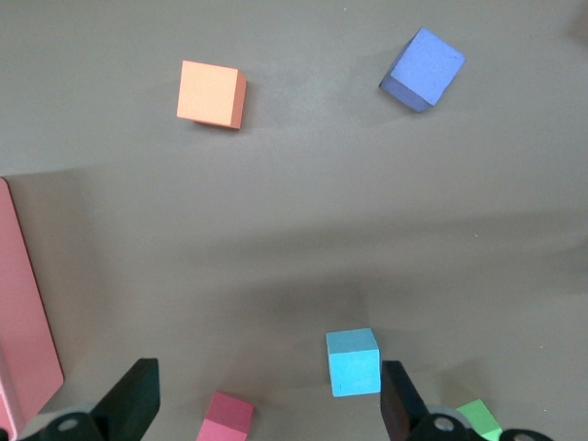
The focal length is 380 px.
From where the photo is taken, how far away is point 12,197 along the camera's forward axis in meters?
0.49

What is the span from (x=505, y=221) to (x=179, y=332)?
462mm

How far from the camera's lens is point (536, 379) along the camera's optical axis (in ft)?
1.70

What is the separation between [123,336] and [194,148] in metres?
0.28

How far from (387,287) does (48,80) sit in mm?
507

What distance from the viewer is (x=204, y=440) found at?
0.48 meters

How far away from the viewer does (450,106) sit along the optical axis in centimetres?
46.3

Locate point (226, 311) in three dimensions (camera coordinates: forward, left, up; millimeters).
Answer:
(513, 91, -124)

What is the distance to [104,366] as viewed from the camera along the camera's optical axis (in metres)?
0.53

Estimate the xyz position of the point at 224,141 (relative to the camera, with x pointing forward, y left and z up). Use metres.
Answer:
(0.476, 0.087, 0.100)

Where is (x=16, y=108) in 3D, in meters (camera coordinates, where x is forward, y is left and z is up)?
(0.475, 0.351, 0.142)

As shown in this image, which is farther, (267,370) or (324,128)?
(267,370)

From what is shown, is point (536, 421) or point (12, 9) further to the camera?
point (536, 421)

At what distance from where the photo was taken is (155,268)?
506 millimetres

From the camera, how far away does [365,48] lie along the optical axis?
45.5cm

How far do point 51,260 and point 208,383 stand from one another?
0.27 meters

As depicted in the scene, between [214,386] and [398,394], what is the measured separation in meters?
0.47

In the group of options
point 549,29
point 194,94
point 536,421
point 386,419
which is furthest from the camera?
point 536,421

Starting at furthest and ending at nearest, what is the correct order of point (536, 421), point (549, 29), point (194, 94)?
point (536, 421) > point (549, 29) > point (194, 94)

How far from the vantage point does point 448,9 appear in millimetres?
446

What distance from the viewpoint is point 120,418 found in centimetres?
11.6

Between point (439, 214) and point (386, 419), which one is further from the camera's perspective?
point (439, 214)

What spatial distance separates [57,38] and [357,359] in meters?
0.54
